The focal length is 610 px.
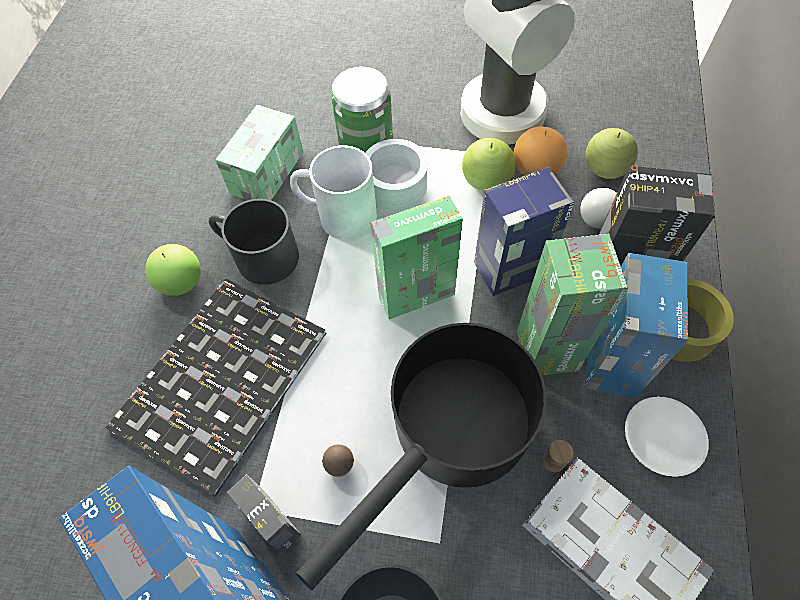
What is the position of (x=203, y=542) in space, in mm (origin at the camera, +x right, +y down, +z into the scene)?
(-150, 185, 465)

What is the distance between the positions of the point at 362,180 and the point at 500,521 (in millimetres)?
493

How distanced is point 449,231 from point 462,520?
12.95 inches

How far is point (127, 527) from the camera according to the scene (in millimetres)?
401

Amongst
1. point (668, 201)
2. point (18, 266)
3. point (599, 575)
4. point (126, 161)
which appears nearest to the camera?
point (599, 575)

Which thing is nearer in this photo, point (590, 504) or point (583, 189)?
point (590, 504)

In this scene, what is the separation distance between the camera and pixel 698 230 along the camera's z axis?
28.13 inches

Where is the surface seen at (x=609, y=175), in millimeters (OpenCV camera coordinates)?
(308, -183, 896)

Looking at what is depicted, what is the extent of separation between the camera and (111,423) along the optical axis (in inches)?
29.45

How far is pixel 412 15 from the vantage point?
1.12 metres

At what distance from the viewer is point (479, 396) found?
2.492 feet

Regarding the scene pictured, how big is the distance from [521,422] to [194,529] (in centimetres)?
41.1

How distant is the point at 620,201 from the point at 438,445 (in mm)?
371

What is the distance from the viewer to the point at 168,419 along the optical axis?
0.75 metres

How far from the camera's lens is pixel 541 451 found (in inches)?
28.69

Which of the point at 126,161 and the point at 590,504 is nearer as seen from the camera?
the point at 590,504

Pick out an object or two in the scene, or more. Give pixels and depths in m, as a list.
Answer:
- pot (454,417): 0.747 m

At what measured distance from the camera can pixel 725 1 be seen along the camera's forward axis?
7.223 ft
